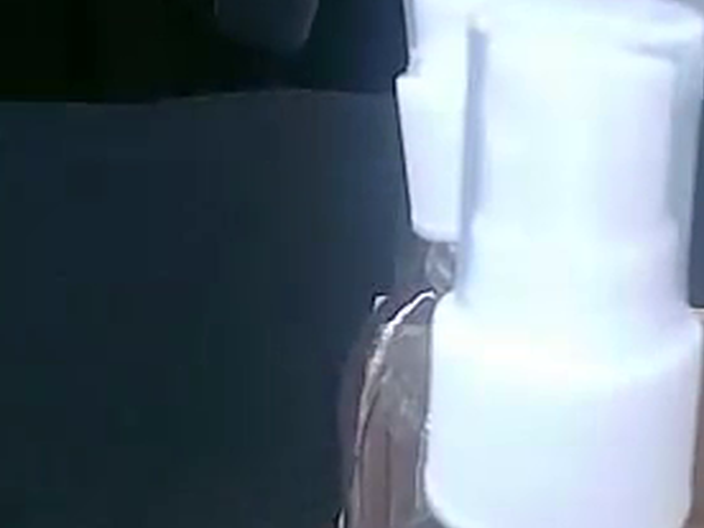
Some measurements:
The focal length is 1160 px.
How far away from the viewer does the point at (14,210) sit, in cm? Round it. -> 37 centimeters.
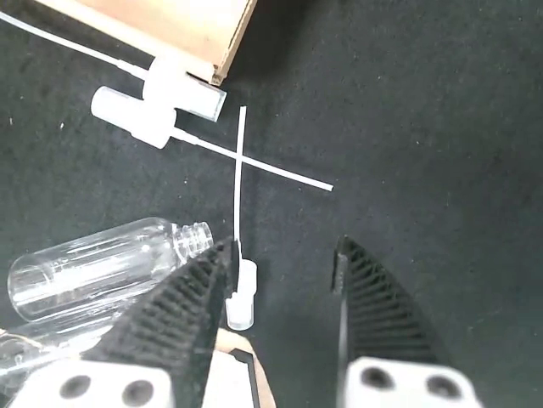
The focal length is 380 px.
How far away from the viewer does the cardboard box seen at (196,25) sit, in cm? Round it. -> 21 centimeters.
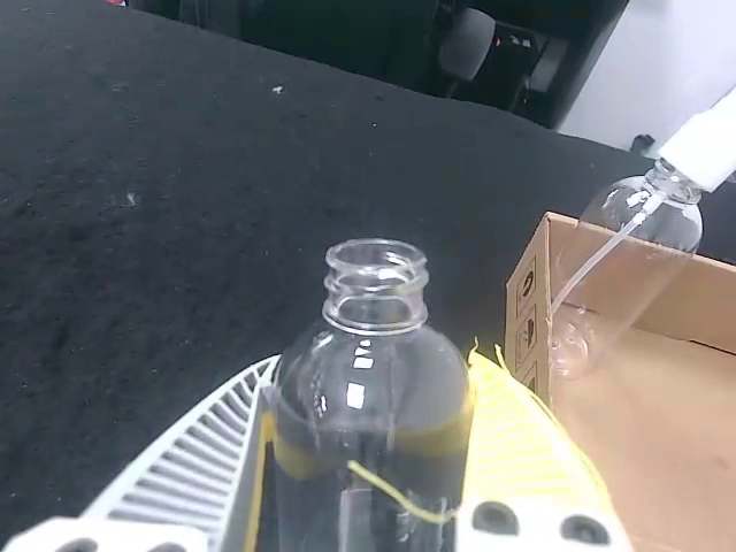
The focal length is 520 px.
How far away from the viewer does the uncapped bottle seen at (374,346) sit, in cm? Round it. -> 11 centimeters.
